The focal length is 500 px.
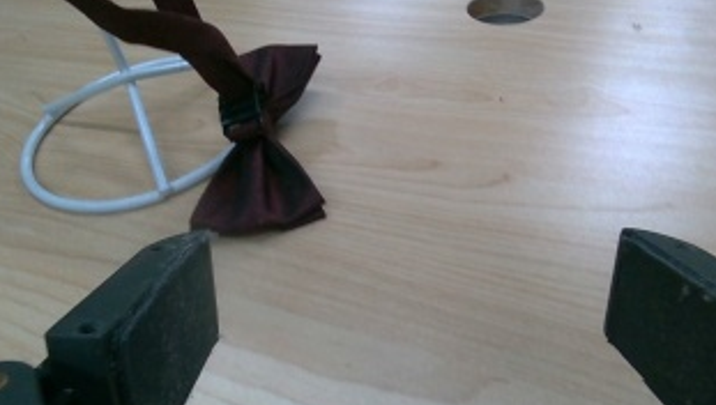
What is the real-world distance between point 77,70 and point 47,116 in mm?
61

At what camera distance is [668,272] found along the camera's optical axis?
79mm

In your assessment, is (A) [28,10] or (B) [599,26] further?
(A) [28,10]

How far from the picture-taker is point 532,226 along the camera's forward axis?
19.7 cm

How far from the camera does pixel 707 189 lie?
0.198m

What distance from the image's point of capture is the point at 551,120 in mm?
240

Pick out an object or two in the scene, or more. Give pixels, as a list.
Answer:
- bow tie [261, 153]

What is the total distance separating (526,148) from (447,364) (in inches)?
4.46

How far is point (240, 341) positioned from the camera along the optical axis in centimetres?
18.0

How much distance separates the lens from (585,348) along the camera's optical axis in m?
0.159

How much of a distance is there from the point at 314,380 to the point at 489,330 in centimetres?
6.2

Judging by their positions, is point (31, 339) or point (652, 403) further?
point (31, 339)

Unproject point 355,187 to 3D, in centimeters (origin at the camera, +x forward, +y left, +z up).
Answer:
(22.6, 0.1, 0.6)

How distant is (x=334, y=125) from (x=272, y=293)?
0.102 meters

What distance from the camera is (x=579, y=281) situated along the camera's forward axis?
17.7 cm

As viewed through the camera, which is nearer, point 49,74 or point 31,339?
point 31,339

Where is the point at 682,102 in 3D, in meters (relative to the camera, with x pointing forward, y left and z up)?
(0.238, -0.156, 0.048)

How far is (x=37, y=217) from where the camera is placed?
239 mm
